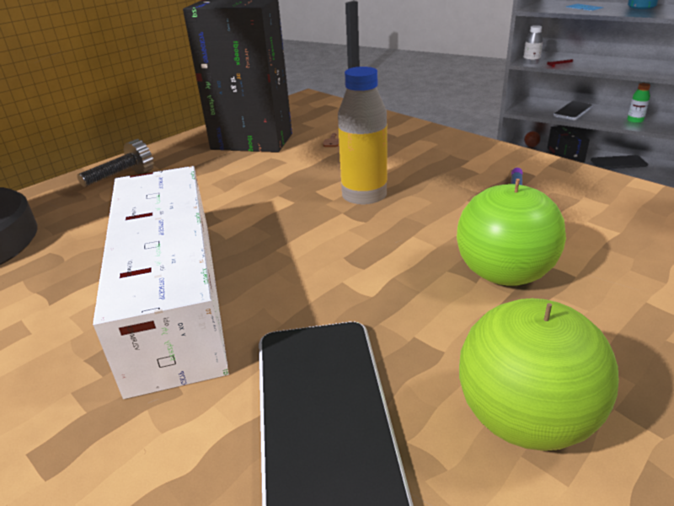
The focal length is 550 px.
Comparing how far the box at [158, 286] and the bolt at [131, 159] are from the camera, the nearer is the box.
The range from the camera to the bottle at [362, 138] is 51.0cm.
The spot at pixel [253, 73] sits 61.6cm from the camera.
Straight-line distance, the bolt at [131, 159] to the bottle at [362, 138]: 27.8cm.
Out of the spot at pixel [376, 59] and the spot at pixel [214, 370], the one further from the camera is the spot at pixel [376, 59].
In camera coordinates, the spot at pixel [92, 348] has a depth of 39.4cm.
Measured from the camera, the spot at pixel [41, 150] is 69.8cm away.
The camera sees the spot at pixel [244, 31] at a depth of 59.1cm.
